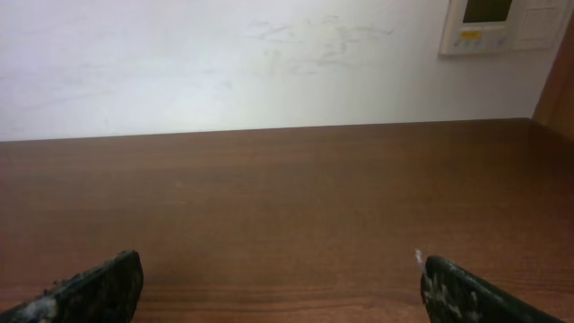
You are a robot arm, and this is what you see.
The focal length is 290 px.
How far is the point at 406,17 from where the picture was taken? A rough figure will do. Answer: Around 53 centimeters
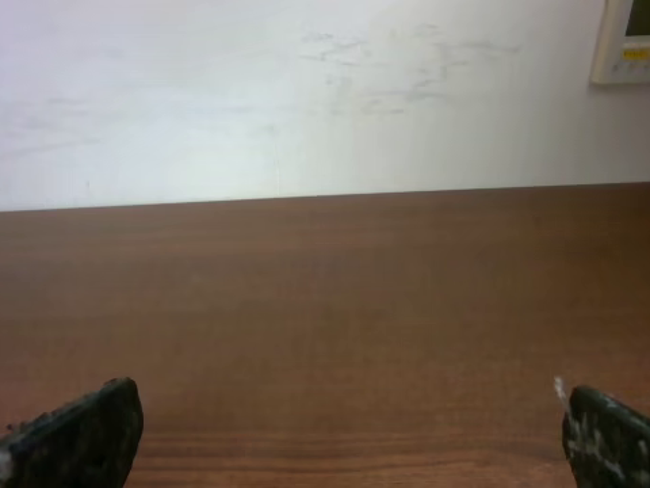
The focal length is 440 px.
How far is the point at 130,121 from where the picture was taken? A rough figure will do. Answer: Around 59 centimeters
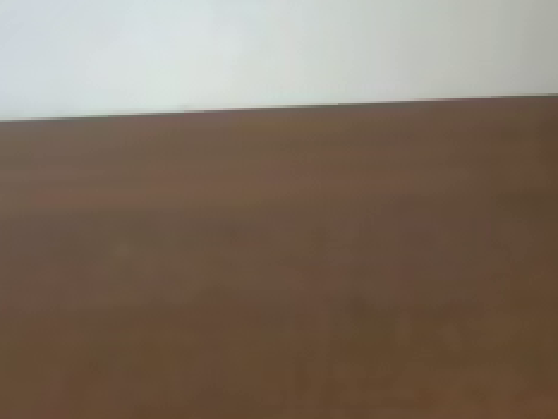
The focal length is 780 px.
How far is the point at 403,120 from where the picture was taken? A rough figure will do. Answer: Around 59 centimeters
